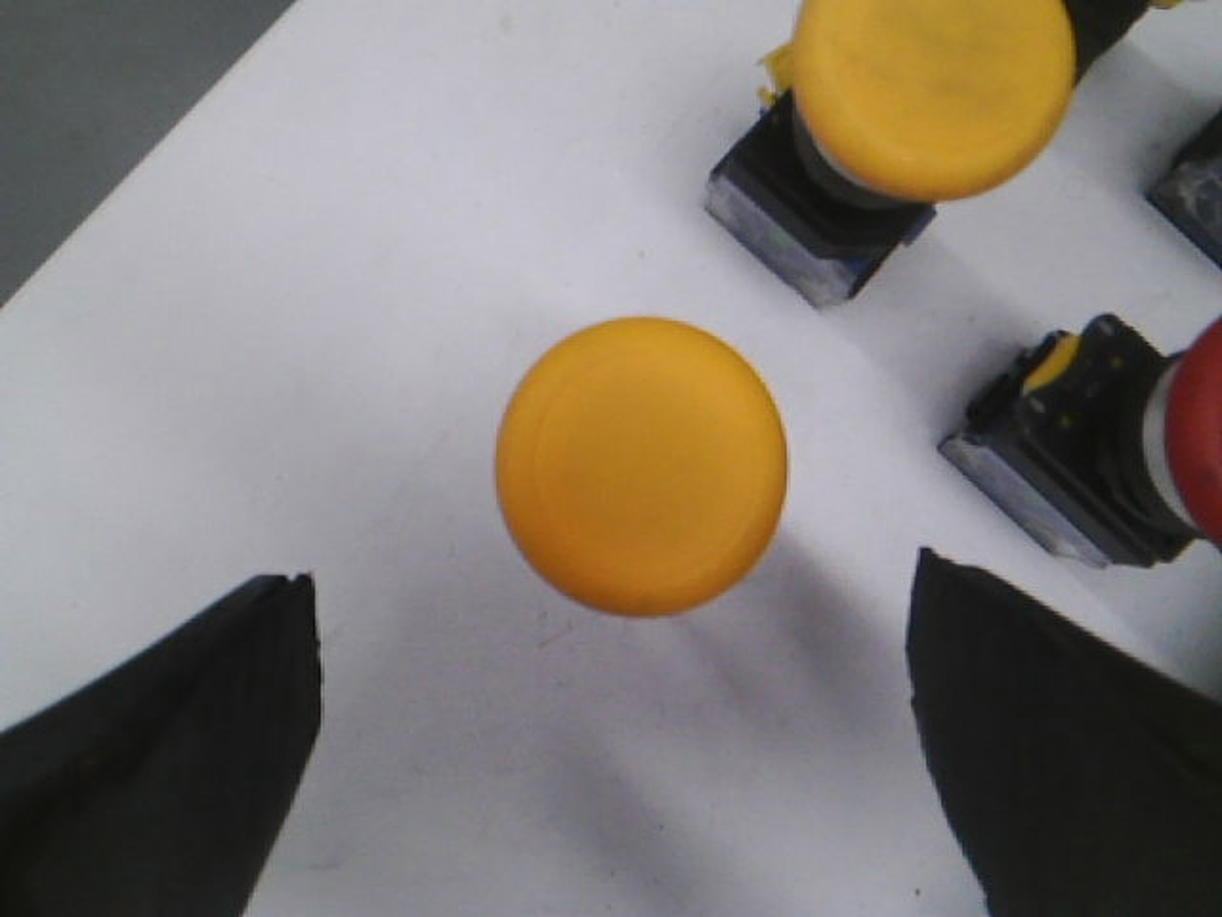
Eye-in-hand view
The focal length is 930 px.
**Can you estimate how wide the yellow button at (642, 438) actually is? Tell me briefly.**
To fit around the yellow button at (642, 438), the fingers should spread 3.7 centimeters.

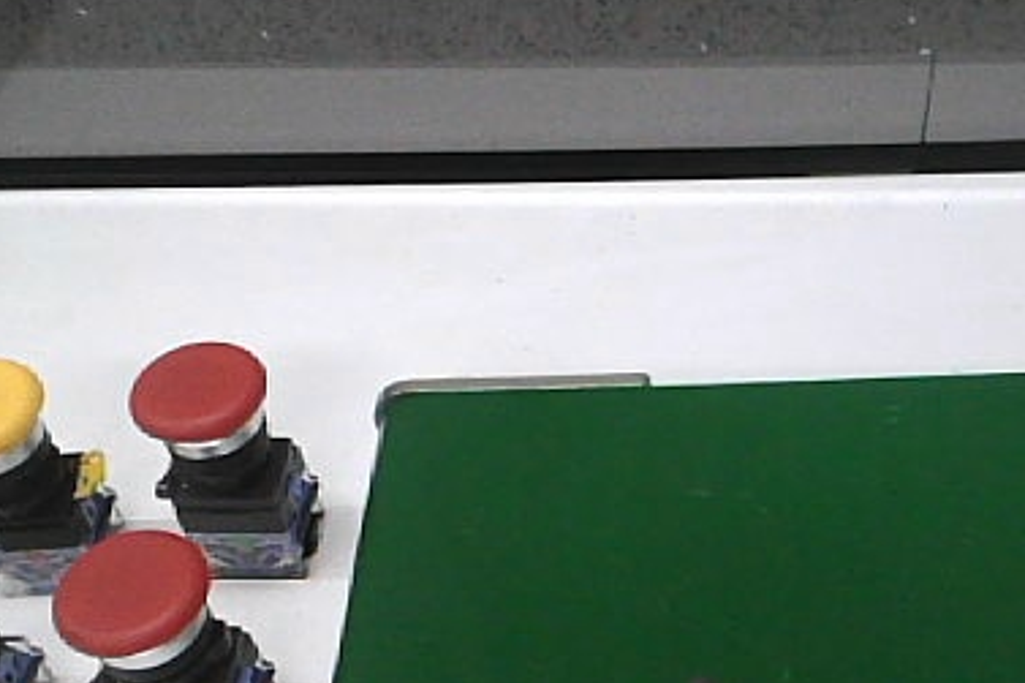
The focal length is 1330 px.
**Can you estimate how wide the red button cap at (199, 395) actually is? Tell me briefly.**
To fit around the red button cap at (199, 395), the fingers should spread 3.7 centimeters.

